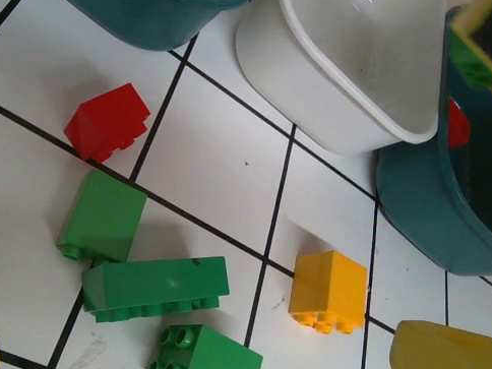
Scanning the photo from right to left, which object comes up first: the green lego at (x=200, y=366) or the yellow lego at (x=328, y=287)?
the yellow lego

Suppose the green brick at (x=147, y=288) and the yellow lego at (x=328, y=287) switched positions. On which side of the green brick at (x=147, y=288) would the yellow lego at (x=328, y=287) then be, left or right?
left

